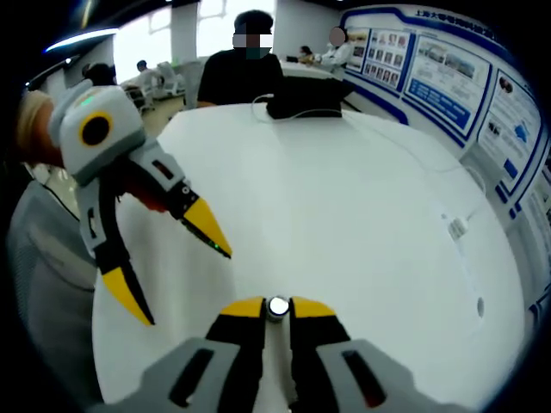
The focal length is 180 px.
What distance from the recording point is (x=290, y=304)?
10.9cm

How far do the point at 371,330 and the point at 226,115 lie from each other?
531 mm

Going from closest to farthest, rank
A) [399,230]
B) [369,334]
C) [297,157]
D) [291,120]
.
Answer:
[369,334] → [399,230] → [297,157] → [291,120]

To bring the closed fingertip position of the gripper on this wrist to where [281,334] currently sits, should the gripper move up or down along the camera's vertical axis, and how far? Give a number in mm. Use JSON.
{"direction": "down", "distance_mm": 50}

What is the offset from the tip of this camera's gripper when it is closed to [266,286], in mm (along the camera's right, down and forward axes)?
(-16, 12, 43)

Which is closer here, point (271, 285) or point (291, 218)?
point (271, 285)

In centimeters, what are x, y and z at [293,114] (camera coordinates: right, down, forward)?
(3.7, -25.2, 41.8)

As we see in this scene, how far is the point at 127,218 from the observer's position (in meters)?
0.198

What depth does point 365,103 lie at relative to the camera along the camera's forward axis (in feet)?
8.626

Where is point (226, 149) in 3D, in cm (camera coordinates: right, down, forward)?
(-9.6, -11.8, 31.3)

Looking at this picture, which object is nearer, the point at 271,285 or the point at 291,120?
the point at 271,285

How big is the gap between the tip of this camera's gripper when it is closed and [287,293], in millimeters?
43

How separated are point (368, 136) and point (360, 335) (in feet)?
1.515

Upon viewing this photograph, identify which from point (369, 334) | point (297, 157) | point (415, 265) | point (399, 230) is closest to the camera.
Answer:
point (369, 334)

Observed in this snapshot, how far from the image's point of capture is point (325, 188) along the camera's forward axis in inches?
10.41

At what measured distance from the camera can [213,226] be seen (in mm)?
125

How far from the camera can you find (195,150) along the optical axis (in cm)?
30.8

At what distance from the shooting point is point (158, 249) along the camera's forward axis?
7.00 inches

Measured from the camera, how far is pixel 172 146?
31.8 centimetres

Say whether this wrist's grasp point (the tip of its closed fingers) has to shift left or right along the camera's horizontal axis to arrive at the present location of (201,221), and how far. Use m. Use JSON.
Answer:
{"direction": "left", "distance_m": 0.059}

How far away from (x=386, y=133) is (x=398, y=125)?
0.220 metres

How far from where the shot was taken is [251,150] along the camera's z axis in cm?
31.5

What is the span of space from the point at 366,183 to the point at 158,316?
34.8cm

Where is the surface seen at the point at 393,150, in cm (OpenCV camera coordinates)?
(30.3, -16.6, 39.1)

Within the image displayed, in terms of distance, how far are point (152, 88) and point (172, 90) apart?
5.936 feet

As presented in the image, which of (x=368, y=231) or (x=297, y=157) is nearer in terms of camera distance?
(x=368, y=231)

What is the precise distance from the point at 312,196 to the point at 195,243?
6.51 inches
